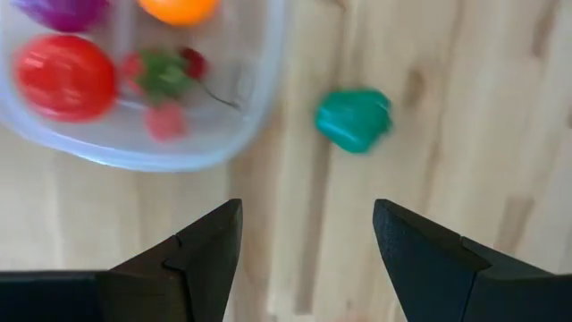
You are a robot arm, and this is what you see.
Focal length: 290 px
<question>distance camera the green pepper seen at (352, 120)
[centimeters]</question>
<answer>20.7 centimeters</answer>
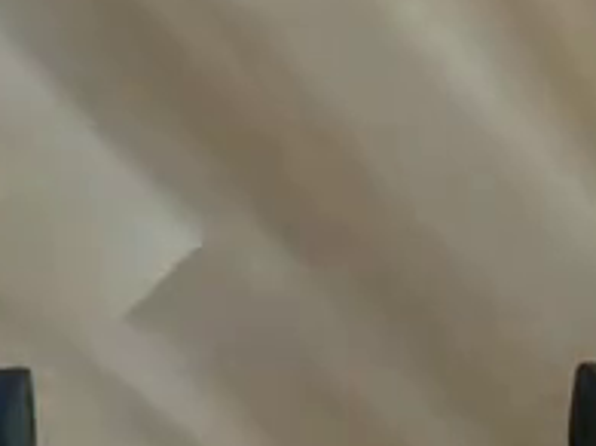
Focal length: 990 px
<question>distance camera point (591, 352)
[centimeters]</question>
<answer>33.6 centimeters</answer>
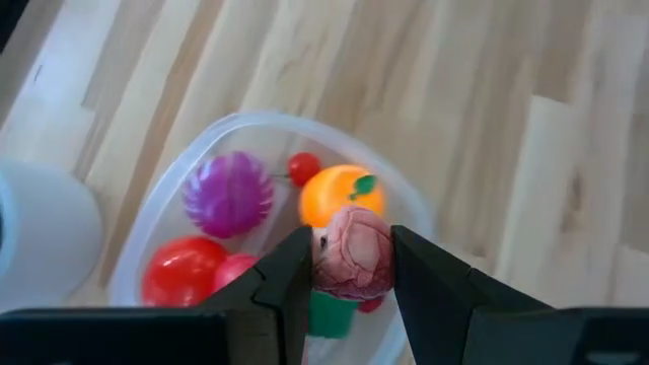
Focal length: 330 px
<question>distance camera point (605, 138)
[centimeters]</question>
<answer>25.2 centimeters</answer>
